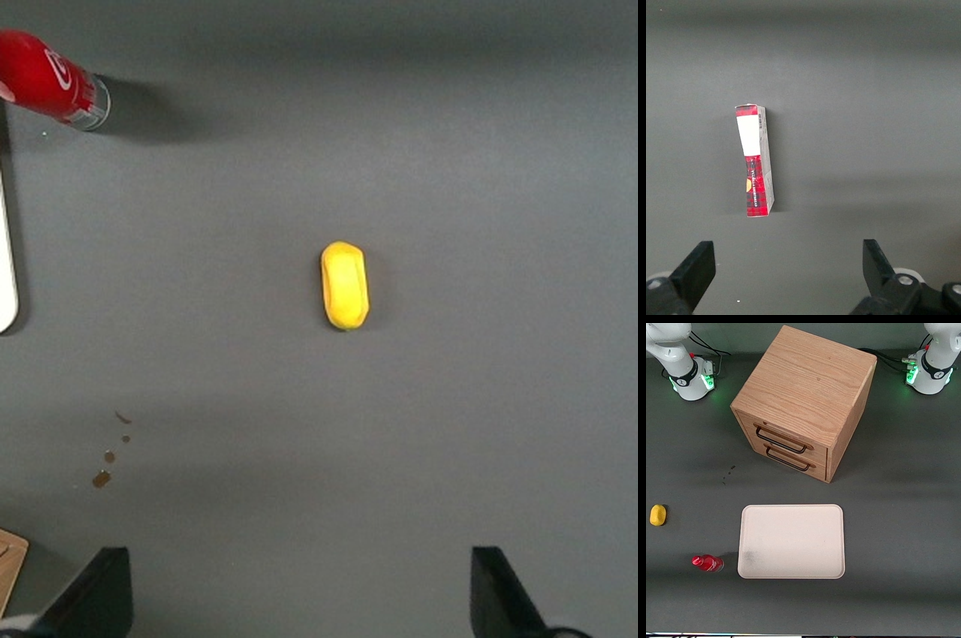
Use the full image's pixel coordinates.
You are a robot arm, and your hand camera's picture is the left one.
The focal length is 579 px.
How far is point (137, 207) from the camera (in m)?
0.560
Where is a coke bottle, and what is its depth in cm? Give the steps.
Pixel: (33, 69)
Edges: (2, 97), (40, 40)
Size in the image = √((40 − 2)² + (97 − 40)²) = 69 px
Actual size ≈ 5.1 cm
Depth = focal length × actual size ÷ size in the image = 579 × 5.1 ÷ 69 = 42.8 cm
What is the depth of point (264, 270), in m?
0.573
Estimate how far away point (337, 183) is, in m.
0.557
